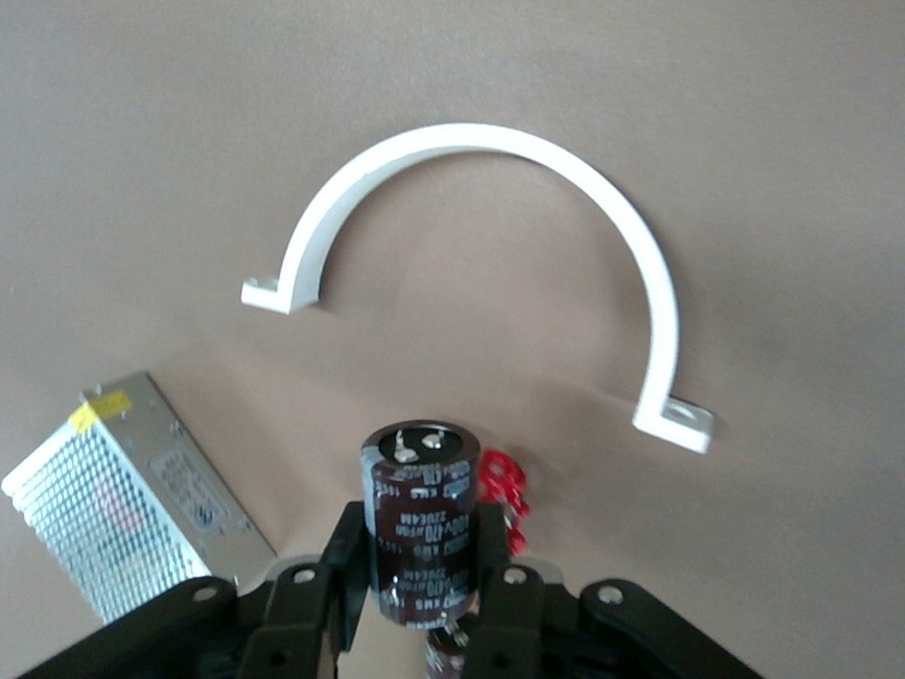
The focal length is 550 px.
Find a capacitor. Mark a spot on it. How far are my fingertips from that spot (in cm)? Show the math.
Where the fingertips would meet: at (422, 552), depth ≈ 16.4 cm
Capacitor: at (417, 519), depth ≈ 13.0 cm
Ahead = object depth − fingertip depth = 13.0 − 16.4 = -3.4 cm
Right of the fingertips ≈ 0.1 cm
Down from the fingertips ≈ -2.1 cm
Straight-line distance = √(ahead² + right² + down²) = √((-3.4)² + 0.1² + (-2.1)²) = 4.0 cm
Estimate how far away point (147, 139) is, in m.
0.26
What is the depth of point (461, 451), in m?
0.14
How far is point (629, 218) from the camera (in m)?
0.19
